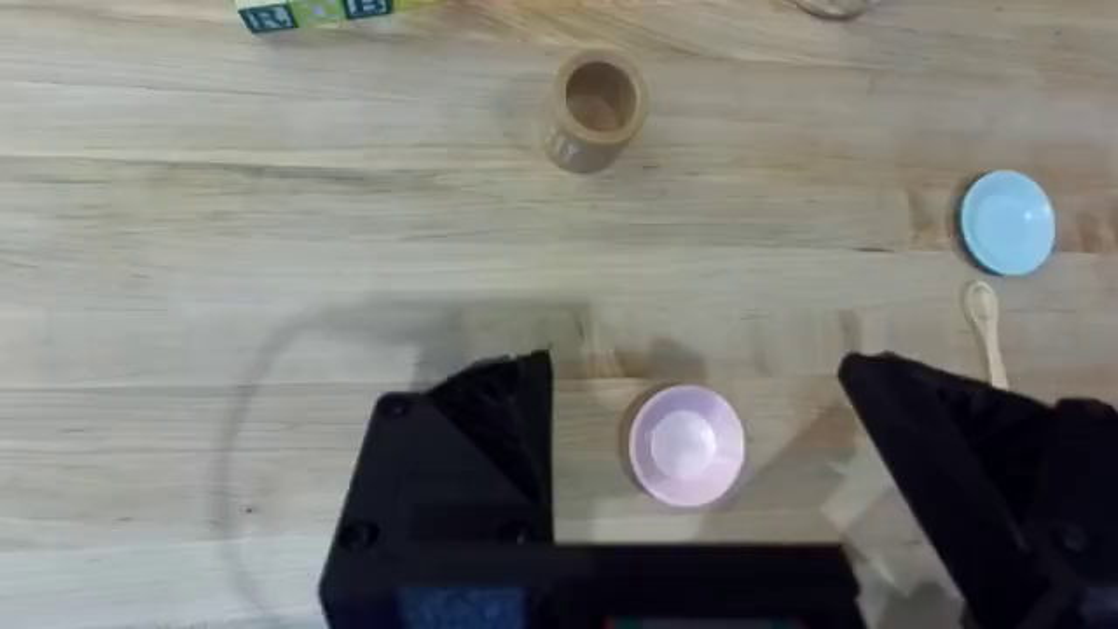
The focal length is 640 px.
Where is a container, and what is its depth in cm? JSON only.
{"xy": [598, 109], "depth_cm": 41.9}
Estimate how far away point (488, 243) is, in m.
0.42
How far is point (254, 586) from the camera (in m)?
0.38
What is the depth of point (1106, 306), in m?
0.49
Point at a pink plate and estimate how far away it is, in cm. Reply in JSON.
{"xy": [685, 444], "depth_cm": 42.7}
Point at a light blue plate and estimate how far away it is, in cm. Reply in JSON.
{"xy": [1008, 222], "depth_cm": 48.1}
